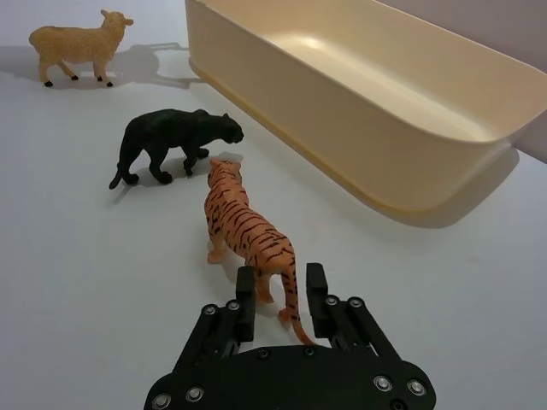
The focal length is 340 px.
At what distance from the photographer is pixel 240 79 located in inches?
13.13

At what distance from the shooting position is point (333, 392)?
0.098 meters

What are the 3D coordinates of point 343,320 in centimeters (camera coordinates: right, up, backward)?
(2.8, -4.8, -14.0)

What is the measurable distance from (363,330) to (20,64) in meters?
0.419

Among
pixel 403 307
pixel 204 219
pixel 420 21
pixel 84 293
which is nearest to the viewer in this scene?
pixel 84 293

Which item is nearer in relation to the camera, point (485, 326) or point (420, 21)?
point (485, 326)

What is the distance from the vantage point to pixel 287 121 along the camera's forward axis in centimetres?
31.0

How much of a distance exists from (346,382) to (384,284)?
0.450 ft

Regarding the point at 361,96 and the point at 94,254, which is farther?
the point at 361,96

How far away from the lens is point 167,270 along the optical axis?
0.208m

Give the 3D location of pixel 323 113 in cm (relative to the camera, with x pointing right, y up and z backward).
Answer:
(3.9, 7.4, -26.9)

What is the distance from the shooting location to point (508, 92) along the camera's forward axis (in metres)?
0.368

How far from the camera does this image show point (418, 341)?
202 mm

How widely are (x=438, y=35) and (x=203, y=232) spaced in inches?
14.63

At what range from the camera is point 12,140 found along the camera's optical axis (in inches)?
10.54

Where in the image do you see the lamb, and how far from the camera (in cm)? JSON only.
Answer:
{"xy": [79, 43], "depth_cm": 30.4}

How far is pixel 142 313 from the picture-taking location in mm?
187

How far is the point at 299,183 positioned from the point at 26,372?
21.4 centimetres

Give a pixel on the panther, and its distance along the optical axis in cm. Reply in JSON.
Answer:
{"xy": [175, 137], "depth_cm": 23.9}
